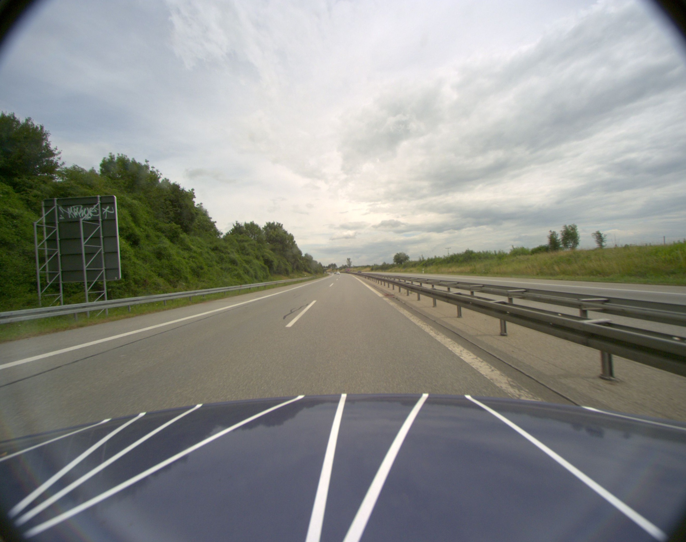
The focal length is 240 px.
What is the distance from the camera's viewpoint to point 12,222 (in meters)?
10.9

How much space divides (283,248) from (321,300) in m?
49.0

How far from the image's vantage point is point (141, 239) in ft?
60.7

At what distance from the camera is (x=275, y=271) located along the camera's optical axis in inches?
1921

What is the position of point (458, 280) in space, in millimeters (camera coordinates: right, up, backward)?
(11343, -640, -23910)

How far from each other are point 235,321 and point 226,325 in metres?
0.39

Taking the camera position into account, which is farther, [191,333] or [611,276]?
[611,276]

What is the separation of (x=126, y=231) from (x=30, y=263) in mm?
5756

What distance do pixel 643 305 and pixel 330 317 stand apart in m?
10.5

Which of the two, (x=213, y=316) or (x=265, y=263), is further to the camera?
(x=265, y=263)

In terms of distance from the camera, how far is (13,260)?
10519 millimetres

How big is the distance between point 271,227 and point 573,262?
5783cm

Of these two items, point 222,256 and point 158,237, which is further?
point 222,256

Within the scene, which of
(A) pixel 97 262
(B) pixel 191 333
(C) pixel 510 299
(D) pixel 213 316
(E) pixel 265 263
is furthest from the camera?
(E) pixel 265 263

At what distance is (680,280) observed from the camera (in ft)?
40.6

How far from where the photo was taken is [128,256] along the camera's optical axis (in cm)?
1424

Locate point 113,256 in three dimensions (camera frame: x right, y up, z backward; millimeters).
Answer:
(-10384, 762, -10861)

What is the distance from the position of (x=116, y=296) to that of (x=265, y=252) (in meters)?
29.3

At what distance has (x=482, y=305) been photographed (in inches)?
373

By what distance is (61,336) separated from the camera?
742cm

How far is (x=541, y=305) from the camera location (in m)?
5.34

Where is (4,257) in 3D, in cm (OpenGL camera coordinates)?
(-1438, 69, -1021)

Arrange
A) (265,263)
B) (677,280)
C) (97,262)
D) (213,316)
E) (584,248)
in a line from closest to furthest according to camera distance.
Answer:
(213,316) → (97,262) → (677,280) → (584,248) → (265,263)
